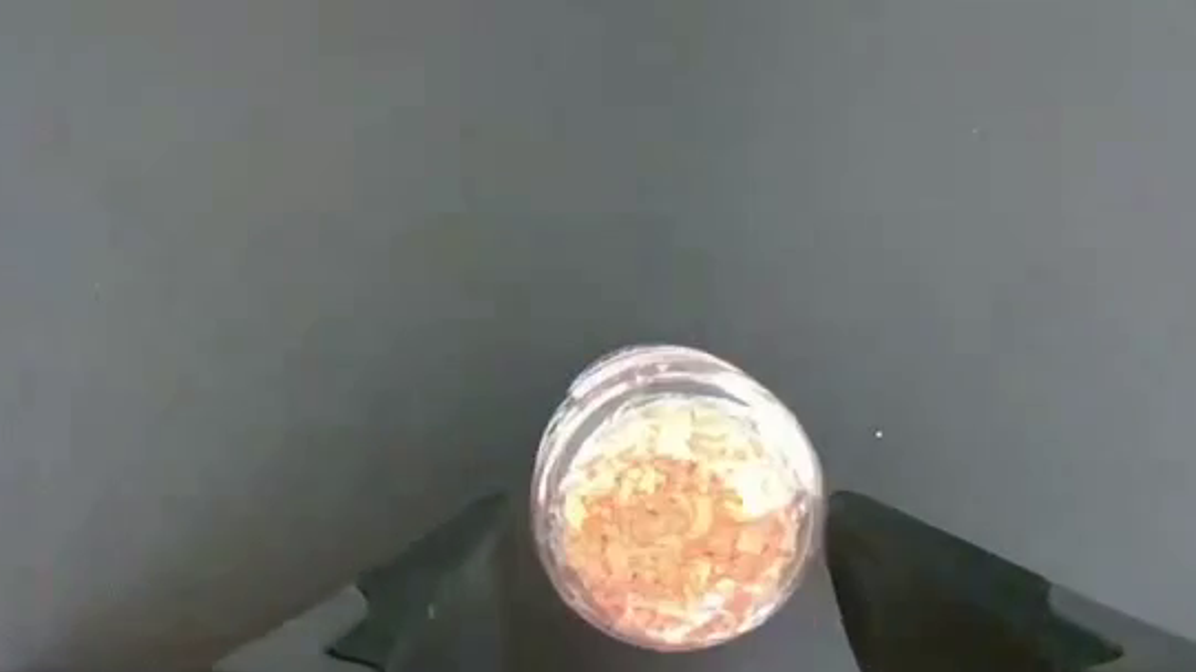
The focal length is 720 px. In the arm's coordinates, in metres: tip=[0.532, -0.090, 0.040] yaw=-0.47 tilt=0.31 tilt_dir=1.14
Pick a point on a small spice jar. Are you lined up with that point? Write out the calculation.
Small spice jar: at (673, 498)
Where the gripper would land: (672, 522)
Offset right in the image ≈ -0.002 m
Offset up in the image ≈ 0.008 m
Image right, in the arm's axes = (cos(yaw), sin(yaw)) = (cos(-0.47), sin(-0.47)) = (0.892, -0.453)
Image up, in the arm's axes = (-sin(yaw), cos(yaw)) = (0.453, 0.892)
Move = offset right * image right + offset up * image up = -0.002 * (0.892, -0.453) + 0.008 * (0.453, 0.892) = (0.002, 0.008) m
Target = tip + move = (0.532, -0.090) + (0.002, 0.008) = (0.534, -0.082) m
Length of the move = sqrt(0.002^2 + 0.008^2) = 0.008 m
Lined up (within 0.02 m)? 0.008 < 0.02, so yes
